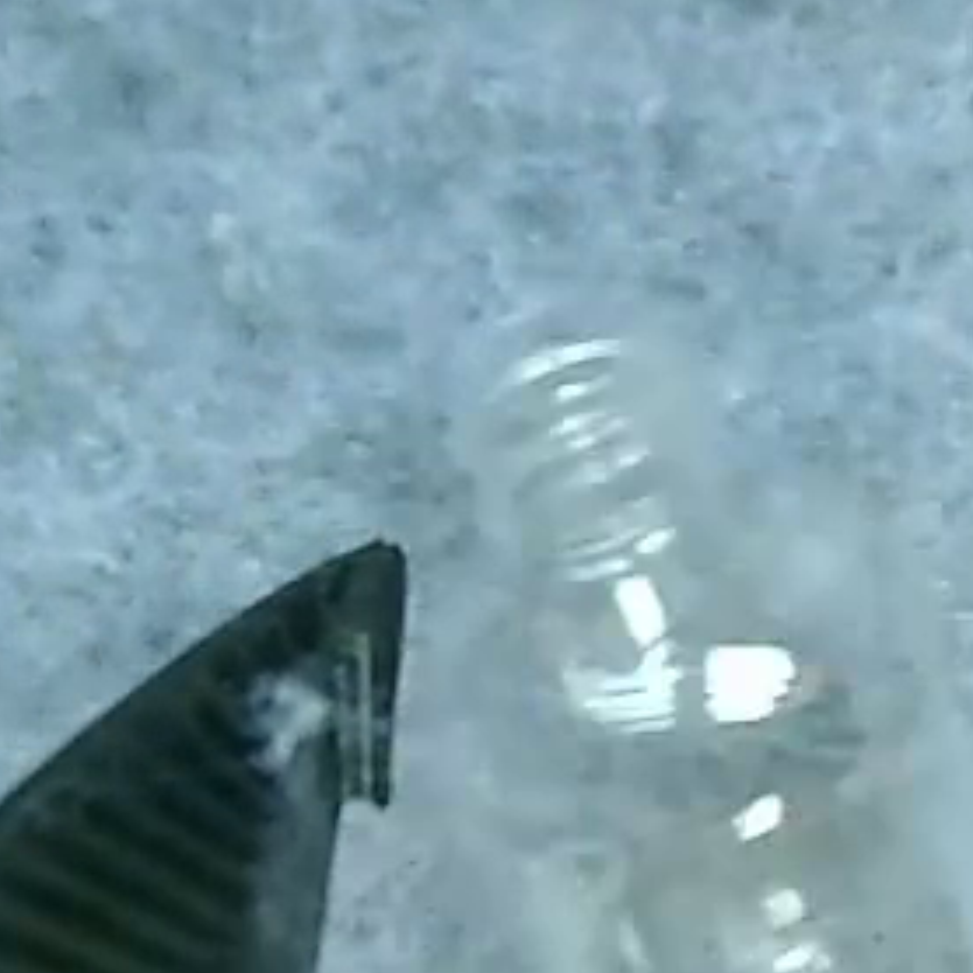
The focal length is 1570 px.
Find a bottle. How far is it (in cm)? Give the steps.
Location: (712, 806)
Endpoints: (465, 763), (934, 705)
Span in pixels = √((934 − 465)² + (763 − 705)²) = 473 px
Actual span ≈ 4.6 cm
Distance = focal length × actual span / span in pixels = 1570 × 4.6 / 473 = 15.3 cm
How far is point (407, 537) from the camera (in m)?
0.145
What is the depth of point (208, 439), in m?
0.142
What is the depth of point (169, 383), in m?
0.140
